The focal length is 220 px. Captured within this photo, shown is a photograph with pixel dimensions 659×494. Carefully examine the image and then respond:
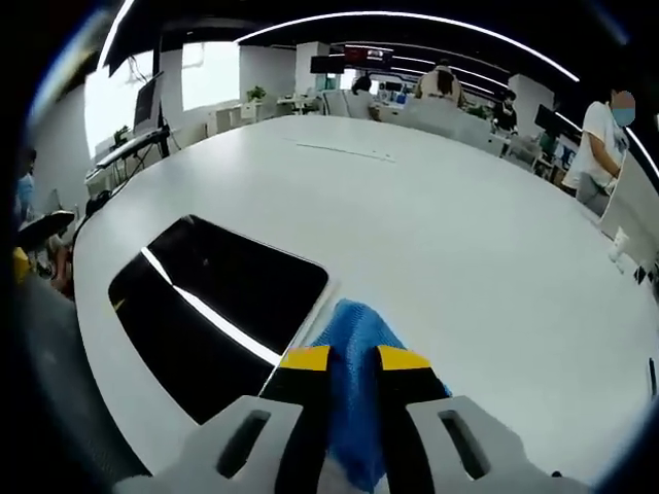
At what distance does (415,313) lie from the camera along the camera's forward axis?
0.155 metres

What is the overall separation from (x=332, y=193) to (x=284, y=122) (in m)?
0.773

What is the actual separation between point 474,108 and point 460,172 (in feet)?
10.053

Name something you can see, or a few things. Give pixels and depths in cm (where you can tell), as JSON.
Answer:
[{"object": "mirror", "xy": [206, 297]}, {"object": "desk", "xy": [463, 237], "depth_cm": 23.5}, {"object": "cloth", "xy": [355, 340], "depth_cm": 10.7}]

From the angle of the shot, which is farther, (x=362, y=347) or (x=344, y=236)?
(x=344, y=236)

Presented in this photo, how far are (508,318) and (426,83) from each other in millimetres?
2438

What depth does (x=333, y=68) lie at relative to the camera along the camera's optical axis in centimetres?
300.2

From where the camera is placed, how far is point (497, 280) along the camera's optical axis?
182 mm

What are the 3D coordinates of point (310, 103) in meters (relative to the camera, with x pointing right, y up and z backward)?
(-0.615, 2.954, -3.617)

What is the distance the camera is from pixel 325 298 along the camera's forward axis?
0.531ft

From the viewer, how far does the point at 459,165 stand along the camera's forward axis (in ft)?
1.582

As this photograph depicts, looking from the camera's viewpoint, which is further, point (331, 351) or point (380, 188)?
point (380, 188)

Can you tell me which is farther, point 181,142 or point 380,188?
point 181,142

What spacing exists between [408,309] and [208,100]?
558.6cm

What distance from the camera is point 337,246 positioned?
210 millimetres

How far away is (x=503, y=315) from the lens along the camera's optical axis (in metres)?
0.149

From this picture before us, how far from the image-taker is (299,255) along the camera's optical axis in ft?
0.646

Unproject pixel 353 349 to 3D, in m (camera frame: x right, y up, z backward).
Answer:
(0.006, -0.051, -0.102)
